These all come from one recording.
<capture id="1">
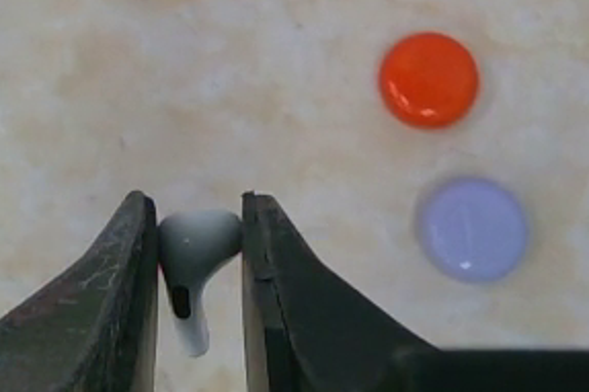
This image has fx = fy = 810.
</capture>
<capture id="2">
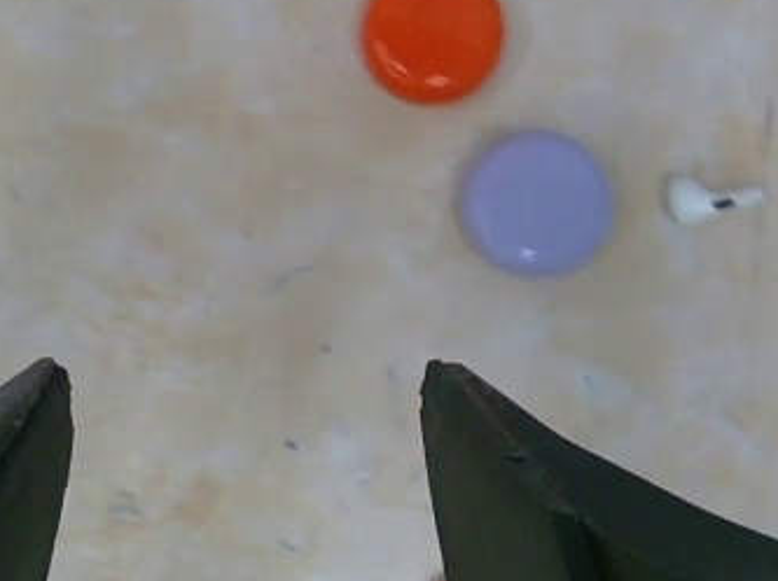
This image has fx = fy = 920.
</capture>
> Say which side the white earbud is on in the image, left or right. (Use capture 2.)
right
